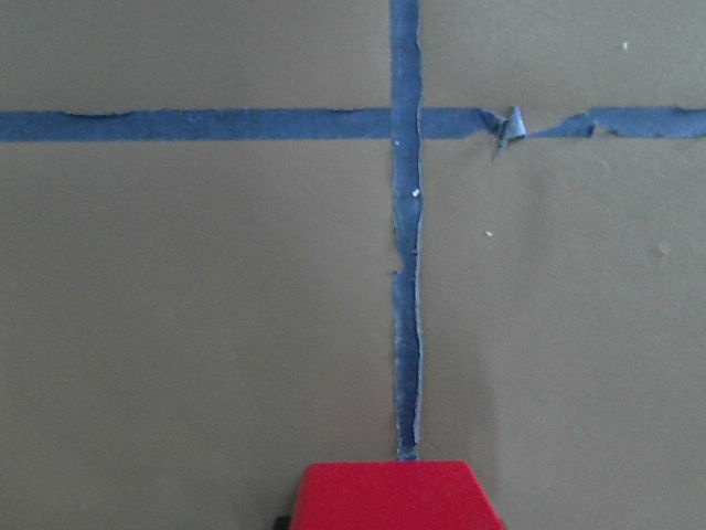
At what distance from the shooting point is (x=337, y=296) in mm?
166

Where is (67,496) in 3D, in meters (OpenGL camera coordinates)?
(-0.092, -0.073, -0.164)

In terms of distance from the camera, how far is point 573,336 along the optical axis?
0.546 feet

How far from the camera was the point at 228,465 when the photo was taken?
165mm

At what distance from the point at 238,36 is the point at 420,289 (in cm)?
10.2

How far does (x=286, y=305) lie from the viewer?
0.546 feet

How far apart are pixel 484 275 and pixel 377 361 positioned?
0.04 meters

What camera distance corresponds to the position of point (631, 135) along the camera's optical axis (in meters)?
0.17

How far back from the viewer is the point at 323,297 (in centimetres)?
16.6

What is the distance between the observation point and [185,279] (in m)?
0.17

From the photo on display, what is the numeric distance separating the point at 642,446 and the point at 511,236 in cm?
8.0

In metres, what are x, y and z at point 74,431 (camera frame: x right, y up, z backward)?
(-0.090, -0.052, -0.165)

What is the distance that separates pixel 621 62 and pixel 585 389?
0.11 metres

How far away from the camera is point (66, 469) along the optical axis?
0.16 meters

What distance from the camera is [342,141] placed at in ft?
0.55

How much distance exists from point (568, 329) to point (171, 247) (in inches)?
5.18

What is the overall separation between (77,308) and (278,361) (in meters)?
0.07

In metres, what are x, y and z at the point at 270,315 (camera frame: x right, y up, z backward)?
(-0.027, -0.015, -0.166)
